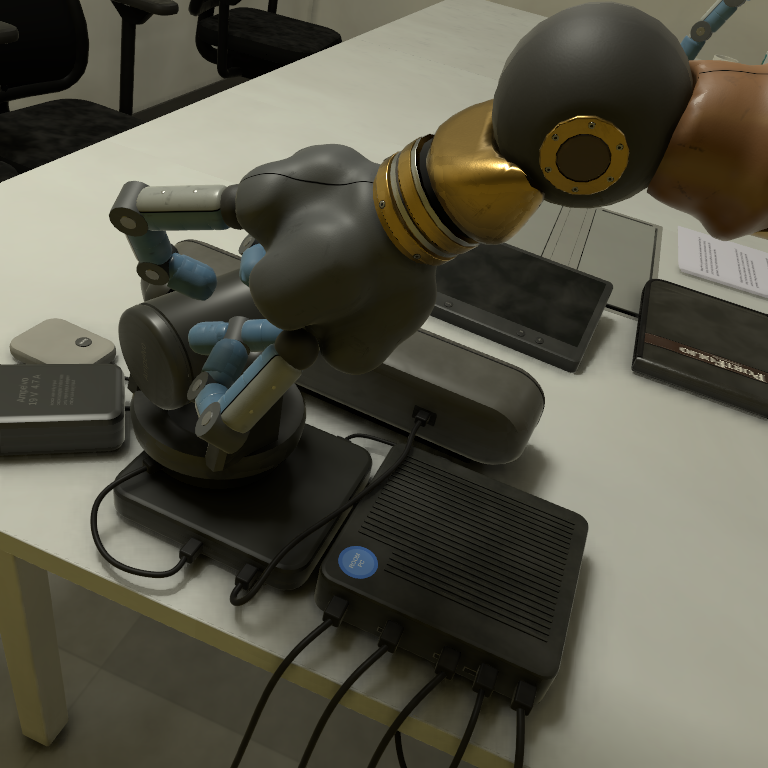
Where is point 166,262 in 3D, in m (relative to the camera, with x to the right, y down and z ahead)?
(-0.127, -0.071, 0.427)

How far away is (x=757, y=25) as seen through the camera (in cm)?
369.1

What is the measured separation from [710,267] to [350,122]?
0.754 m

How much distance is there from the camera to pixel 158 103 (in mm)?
3259

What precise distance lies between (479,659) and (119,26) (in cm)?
301.0

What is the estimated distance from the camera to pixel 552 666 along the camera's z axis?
523 mm

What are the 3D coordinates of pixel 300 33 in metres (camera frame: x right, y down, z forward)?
(-0.317, -1.333, 2.779)

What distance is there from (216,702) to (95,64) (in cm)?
247.2

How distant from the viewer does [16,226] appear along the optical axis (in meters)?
0.938

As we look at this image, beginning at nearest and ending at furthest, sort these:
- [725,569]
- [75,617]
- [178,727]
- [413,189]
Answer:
[413,189] < [725,569] < [178,727] < [75,617]

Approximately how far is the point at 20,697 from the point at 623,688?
912 mm

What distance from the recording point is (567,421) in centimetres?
83.1

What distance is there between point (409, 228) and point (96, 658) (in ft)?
3.968

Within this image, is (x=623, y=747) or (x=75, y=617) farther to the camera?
(x=75, y=617)

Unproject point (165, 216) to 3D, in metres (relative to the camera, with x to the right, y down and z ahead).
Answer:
(-0.116, -0.089, 0.387)

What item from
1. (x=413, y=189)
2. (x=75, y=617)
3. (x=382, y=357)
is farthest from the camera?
(x=75, y=617)

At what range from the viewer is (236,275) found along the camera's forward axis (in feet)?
1.869

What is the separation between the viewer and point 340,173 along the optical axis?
14.44 inches

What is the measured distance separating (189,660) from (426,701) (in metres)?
0.914

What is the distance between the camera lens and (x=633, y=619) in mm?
625

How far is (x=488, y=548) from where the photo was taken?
0.598 meters

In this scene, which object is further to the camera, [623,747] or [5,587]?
[5,587]
